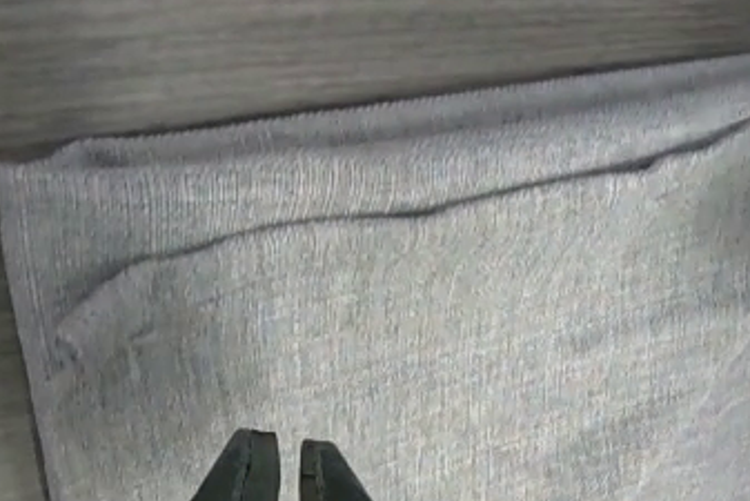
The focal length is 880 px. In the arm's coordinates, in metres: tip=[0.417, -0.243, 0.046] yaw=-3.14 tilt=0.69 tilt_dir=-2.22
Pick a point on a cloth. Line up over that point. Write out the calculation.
Cloth: pixel (512, 292)
Spot straight below the gripper: (232, 405)
Gap right in the picture ≈ 0.066 m
Gap up in the picture ≈ 0.015 m
Picture right, in the arm's axes = (cos(yaw), sin(yaw)) = (cos(-3.14), sin(-3.14)) = (-1.000, -0.002)
Picture up, in the arm's axes = (-sin(yaw), cos(yaw)) = (0.002, -1.000)
Move = gap right · picture right + gap up · picture up = 0.066 · (-1.000, -0.002) + 0.015 · (0.002, -1.000) = (-0.066, -0.015) m
New position = tip + move = (0.417, -0.243) + (-0.066, -0.015) = (0.351, -0.258) m
Length of the move = √((-0.066)² + (-0.015)²) = 0.068 m
Lined up before moving (within 0.02 m)? 0.068 ≥ 0.02, so no
